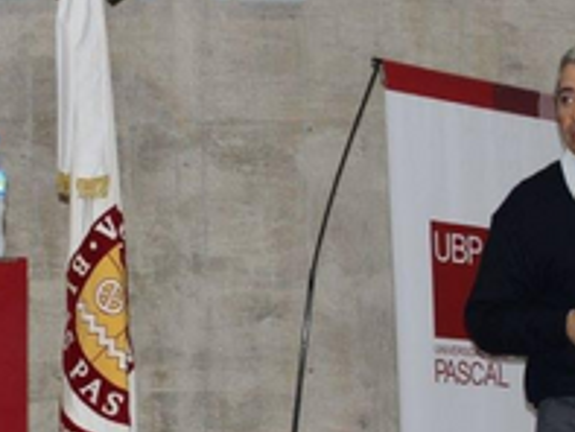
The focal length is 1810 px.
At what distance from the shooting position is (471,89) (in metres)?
5.17

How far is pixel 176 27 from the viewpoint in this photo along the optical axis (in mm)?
5724

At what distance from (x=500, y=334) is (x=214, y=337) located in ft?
5.34

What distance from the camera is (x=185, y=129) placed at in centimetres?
568

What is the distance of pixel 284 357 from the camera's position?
221 inches

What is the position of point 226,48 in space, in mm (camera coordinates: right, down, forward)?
(-194, -526, 5732)

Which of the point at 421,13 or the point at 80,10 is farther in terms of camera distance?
the point at 421,13

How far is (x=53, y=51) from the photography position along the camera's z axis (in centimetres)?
570

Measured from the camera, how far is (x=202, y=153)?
18.6 feet

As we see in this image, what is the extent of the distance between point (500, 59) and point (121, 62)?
1.20m

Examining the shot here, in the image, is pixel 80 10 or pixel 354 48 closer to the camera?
pixel 80 10

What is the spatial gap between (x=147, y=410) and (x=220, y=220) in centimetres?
64

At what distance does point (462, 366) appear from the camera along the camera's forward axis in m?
5.00

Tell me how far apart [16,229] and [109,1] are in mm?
797

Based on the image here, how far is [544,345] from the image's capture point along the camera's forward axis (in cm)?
405

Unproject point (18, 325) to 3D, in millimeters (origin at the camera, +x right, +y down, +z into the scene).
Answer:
(-417, 170, 2791)

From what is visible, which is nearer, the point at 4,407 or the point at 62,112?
the point at 4,407

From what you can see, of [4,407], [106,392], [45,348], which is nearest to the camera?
[4,407]

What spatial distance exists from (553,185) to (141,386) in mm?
1728

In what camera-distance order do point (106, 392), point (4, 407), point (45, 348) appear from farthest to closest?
point (45, 348) → point (106, 392) → point (4, 407)

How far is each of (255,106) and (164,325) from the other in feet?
2.45

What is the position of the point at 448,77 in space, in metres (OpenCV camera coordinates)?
(0.44, -0.38, 5.12)

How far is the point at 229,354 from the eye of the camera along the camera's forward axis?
5597 millimetres
